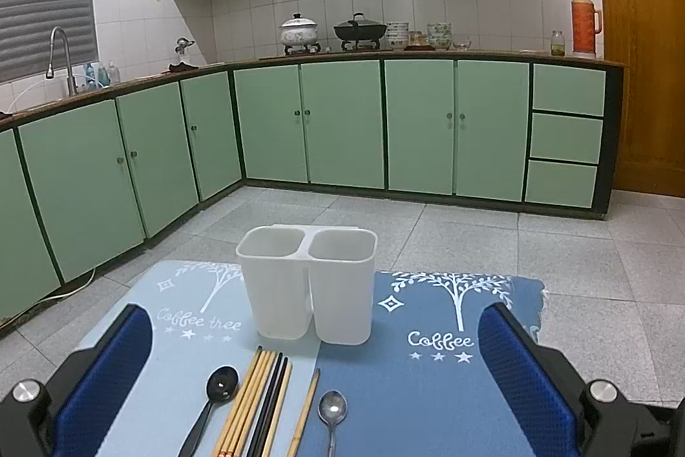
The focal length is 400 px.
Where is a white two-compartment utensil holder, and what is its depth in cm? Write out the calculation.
Pixel: (302, 273)
Endpoints: (243, 278), (372, 287)
Apparent span = √((372 - 243)² + (287 - 278)²) = 129 px
True span ≈ 14.2 cm
Depth = focal length · true span / apparent span = 400 · 14.2 / 129 = 44.0 cm
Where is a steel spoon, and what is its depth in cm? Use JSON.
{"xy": [331, 407], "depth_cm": 35.5}
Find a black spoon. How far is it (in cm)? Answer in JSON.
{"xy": [223, 384], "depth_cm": 38.3}
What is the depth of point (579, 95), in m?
1.47
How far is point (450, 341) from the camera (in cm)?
42.9
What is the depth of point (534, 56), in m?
1.51
